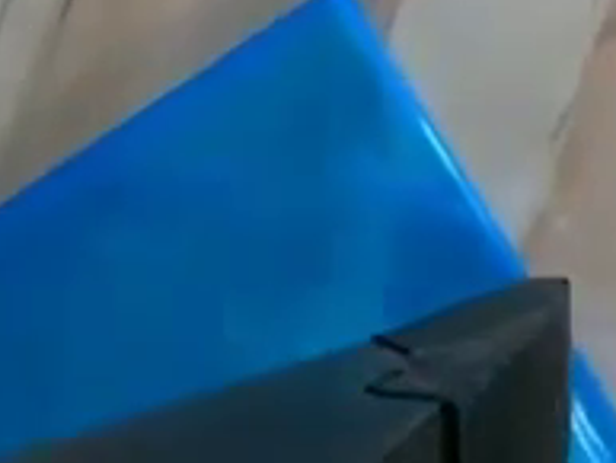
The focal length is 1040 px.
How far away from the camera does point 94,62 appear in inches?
8.84

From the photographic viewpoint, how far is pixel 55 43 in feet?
0.744

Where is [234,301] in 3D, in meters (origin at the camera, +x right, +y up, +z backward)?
(-0.013, -0.013, -0.211)

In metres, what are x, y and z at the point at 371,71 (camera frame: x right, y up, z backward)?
(0.012, 0.030, -0.198)

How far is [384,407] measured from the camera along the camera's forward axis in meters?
0.070

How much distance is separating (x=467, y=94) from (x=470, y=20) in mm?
14

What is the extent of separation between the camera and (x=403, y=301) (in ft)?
0.658

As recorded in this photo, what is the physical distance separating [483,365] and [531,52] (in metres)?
0.127

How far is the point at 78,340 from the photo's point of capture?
0.727 ft

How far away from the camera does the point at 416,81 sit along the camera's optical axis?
0.669 feet

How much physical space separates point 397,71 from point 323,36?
0.050ft

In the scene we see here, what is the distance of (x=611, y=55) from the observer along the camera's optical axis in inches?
7.55

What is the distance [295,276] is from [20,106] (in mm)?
68

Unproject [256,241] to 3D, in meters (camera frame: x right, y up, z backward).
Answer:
(-0.009, -0.002, -0.209)

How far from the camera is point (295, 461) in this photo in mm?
60

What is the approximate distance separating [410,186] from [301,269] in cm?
2.6

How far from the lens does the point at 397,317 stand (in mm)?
201
